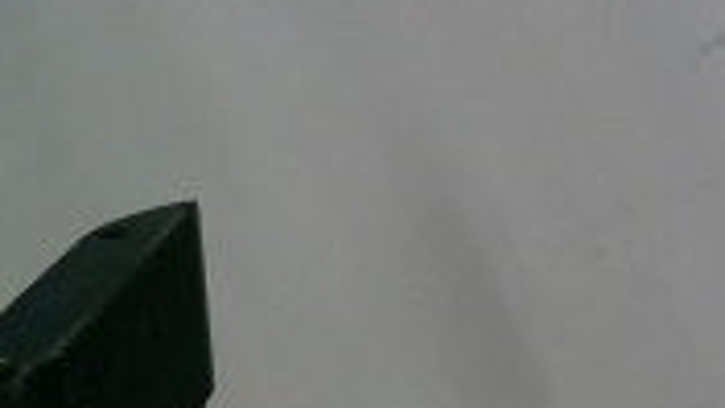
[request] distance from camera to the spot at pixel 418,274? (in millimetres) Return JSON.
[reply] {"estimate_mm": 197}
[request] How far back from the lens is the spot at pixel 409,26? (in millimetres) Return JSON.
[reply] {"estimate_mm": 200}
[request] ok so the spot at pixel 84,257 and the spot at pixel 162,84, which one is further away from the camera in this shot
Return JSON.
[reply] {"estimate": "spot at pixel 162,84"}
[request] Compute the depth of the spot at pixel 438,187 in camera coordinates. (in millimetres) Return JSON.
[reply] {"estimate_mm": 198}
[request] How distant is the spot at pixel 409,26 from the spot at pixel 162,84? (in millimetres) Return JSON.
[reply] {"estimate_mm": 56}
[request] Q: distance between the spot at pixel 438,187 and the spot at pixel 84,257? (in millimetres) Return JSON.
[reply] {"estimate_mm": 116}
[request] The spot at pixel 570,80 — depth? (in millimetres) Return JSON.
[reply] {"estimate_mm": 197}
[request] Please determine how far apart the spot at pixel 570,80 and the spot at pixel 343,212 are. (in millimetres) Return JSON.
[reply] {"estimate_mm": 58}
